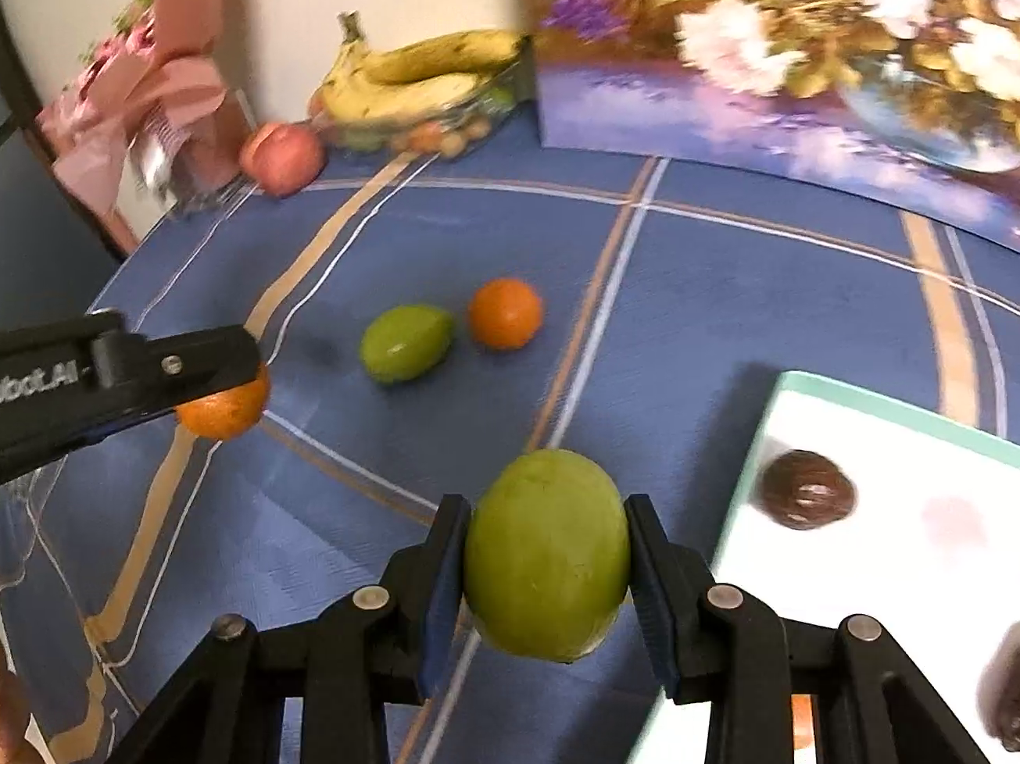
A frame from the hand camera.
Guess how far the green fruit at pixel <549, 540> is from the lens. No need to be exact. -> 92 mm
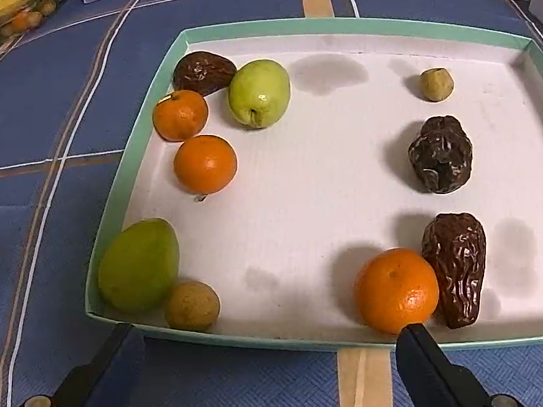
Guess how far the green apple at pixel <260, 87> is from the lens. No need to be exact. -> 216 mm
